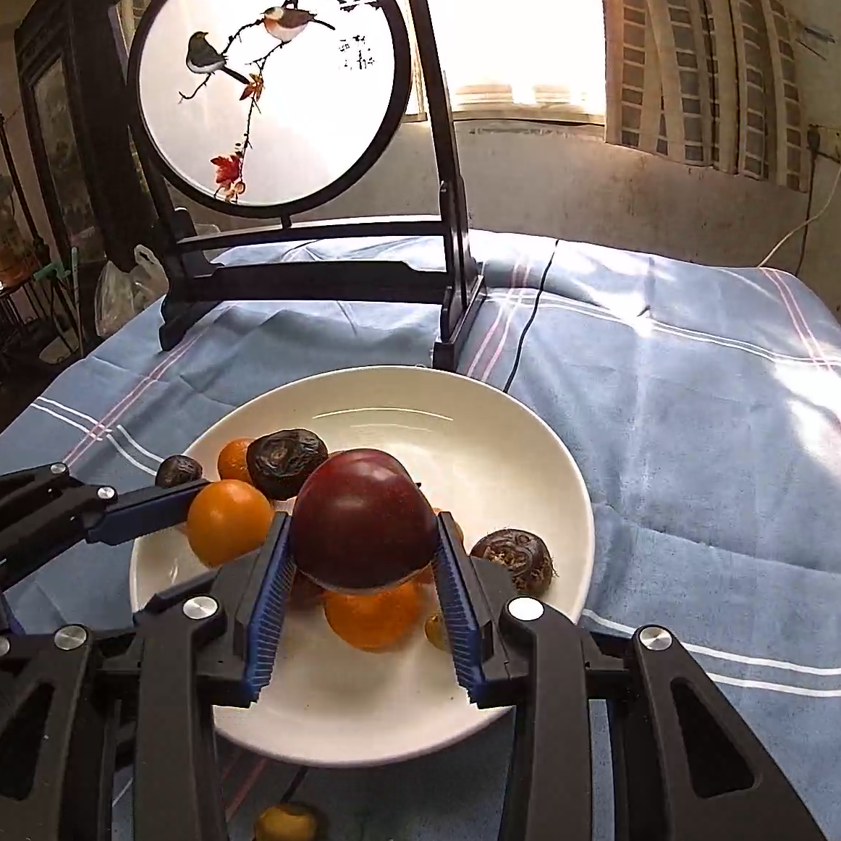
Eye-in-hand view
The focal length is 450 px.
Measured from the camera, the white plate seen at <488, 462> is 26.6 cm away.
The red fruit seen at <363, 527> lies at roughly 10.1 cm from the camera.
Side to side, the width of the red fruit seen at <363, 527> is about 3.7 cm.
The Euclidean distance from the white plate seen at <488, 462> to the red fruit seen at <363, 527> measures 18.2 cm.
